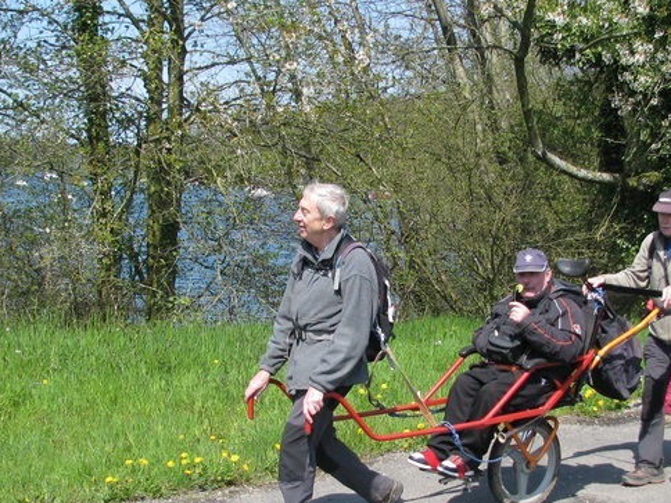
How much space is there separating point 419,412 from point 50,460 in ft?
7.49

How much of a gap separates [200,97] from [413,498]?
7867 millimetres

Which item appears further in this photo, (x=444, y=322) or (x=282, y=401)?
(x=444, y=322)

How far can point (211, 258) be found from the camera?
1222 centimetres

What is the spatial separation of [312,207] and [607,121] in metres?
9.76

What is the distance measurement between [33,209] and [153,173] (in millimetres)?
1482

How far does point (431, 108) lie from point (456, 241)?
5.63ft

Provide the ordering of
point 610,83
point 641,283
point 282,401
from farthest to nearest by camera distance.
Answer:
point 610,83
point 282,401
point 641,283

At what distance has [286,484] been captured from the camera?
4987 millimetres

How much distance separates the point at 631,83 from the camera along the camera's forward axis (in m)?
13.0

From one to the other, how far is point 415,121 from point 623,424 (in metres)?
5.88

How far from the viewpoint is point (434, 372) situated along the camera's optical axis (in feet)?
28.5

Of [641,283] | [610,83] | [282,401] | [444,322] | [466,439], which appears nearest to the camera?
[466,439]

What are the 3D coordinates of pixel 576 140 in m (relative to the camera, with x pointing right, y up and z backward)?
(3.41, 1.58, -14.10)

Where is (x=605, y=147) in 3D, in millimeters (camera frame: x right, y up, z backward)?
(3771, 1455, -13871)

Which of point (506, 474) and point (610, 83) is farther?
point (610, 83)

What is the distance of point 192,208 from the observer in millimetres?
12129

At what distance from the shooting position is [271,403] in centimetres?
762

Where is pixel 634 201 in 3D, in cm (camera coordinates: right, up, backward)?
(413, 69, -1369)

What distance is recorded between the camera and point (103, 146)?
12391mm

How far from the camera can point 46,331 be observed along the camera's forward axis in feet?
29.2

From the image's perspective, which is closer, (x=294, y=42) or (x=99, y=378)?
(x=99, y=378)

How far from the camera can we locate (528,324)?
17.8 ft
